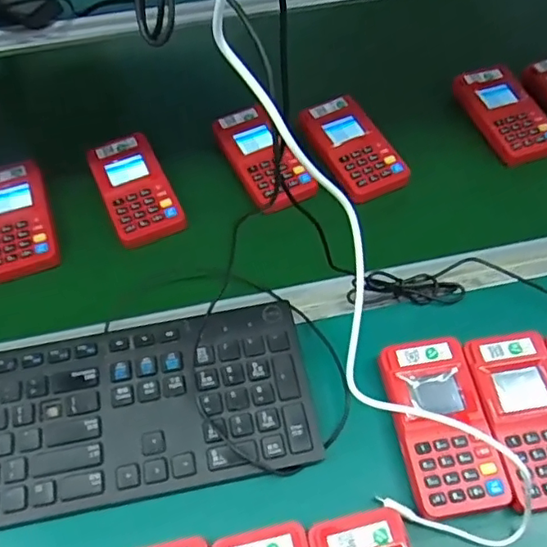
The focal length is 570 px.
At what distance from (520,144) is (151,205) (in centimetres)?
35.8

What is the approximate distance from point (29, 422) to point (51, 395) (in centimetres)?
2.3

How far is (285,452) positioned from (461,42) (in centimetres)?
58.6

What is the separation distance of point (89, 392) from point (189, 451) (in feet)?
0.284

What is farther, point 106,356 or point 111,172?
point 111,172

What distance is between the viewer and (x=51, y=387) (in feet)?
1.378

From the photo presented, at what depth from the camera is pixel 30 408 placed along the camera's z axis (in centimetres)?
41.3

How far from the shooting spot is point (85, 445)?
0.399m

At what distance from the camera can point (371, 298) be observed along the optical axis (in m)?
0.470

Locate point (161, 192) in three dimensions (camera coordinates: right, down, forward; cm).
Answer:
(-10.4, -7.5, 53.2)

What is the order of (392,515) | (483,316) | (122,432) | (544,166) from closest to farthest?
(392,515) → (122,432) → (483,316) → (544,166)

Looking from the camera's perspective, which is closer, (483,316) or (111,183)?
(483,316)

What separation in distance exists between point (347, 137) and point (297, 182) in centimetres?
8.1

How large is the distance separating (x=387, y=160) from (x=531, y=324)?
19.7 cm

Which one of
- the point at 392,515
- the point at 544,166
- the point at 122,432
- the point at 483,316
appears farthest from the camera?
the point at 544,166

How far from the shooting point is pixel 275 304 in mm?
456

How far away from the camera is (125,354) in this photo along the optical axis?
0.433m

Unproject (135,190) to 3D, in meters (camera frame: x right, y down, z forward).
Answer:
(-0.128, -0.077, 0.534)

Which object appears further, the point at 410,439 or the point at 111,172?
the point at 111,172

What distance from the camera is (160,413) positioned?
0.411 m

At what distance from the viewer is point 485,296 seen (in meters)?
0.466

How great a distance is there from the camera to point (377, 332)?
1.516 ft

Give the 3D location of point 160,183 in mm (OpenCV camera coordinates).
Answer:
(-106, -84, 539)
